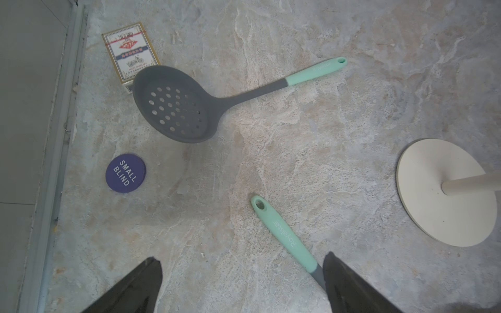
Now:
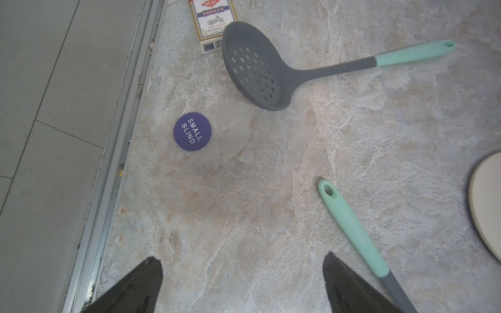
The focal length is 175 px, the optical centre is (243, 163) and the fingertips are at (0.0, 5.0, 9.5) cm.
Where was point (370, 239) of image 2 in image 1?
[300, 240]
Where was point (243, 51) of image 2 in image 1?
[162, 91]
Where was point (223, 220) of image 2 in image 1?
[168, 254]
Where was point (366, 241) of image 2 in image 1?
[296, 244]
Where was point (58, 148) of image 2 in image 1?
out of view
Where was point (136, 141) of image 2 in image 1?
[65, 194]
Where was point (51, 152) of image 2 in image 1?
out of view
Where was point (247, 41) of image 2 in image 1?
[166, 81]
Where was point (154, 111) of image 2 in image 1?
[83, 159]
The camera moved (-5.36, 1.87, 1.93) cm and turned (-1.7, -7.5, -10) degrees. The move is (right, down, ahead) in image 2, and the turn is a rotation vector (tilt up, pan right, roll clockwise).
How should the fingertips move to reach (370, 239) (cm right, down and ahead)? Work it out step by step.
In image 1: (300, 240)
Lens distortion: small
With the camera's turn undone = (300, 240) rotated by (1.7, 7.5, 10) degrees = (311, 248)
Shift in x = 311 - 370 = -59 px
Pixels from centre = 311 - 243 = 68 px
Depth = (focal length * move right - pixels from centre * move ahead) / shift = (175 * (-5.36) - 68 * 1.93) / (-59) = (-938 - 131.24) / (-59) = -1069.24 / (-59) = 18.1 cm
Right of the camera: about 13.2 cm
Down from the camera: about 7.3 cm
Offset = (right, down, depth) - fingertips = (13.2, 7.3, 18.1) - (0.0, 5.0, 9.5) = (13.2, 2.3, 8.6) cm
If I closed now, would that point be between the fingertips? no
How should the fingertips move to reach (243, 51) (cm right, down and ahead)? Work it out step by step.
In image 1: (162, 91)
Lens distortion: small
With the camera's turn undone = (162, 91) rotated by (1.7, 7.5, 10) degrees = (201, 78)
Shift in x = 201 - 243 = -42 px
Pixels from centre = 201 - 243 = -42 px
Depth = (focal length * move right - pixels from centre * move ahead) / shift = (175 * (-5.36) - (-42) * 1.93) / (-42) = (-938 - (-81.06)) / (-42) = -856.94 / (-42) = 20.4 cm
Right of the camera: about 0.0 cm
Down from the camera: about -12.3 cm
Offset = (right, down, depth) - fingertips = (0.0, -12.3, 20.4) - (0.0, 5.0, 9.5) = (0.0, -17.3, 10.9) cm
If I closed now, would that point be between the fingertips? no
